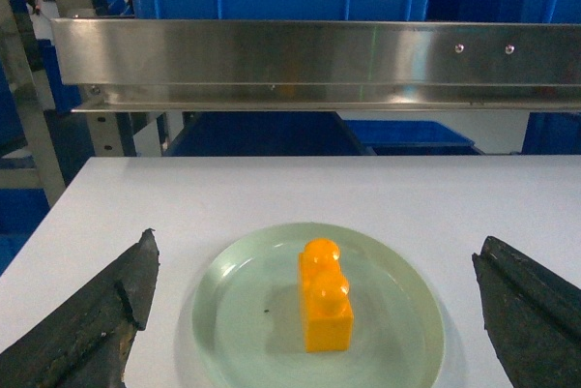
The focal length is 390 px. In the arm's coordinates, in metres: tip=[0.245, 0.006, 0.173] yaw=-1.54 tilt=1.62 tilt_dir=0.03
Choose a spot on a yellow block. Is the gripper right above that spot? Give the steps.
Yellow block: at (325, 296)
Where the gripper would land: below the picture
Error right in the picture ≈ 0.022 m
Error up in the picture ≈ 0.109 m
Picture right, in the arm's axes = (cos(yaw), sin(yaw)) = (cos(-1.54), sin(-1.54)) = (0.031, -1.000)
Picture up, in the arm's axes = (-sin(yaw), cos(yaw)) = (1.000, 0.031)
Move = error right · picture right + error up · picture up = 0.022 · (0.031, -1.000) + 0.109 · (1.000, 0.031) = (0.110, -0.019) m
Target = tip + move = (0.245, 0.006) + (0.110, -0.019) = (0.355, -0.013) m
Length of the move = √(0.110² + (-0.019)²) = 0.112 m
Lined up (within 0.02 m)? 0.112 ≥ 0.02, so no
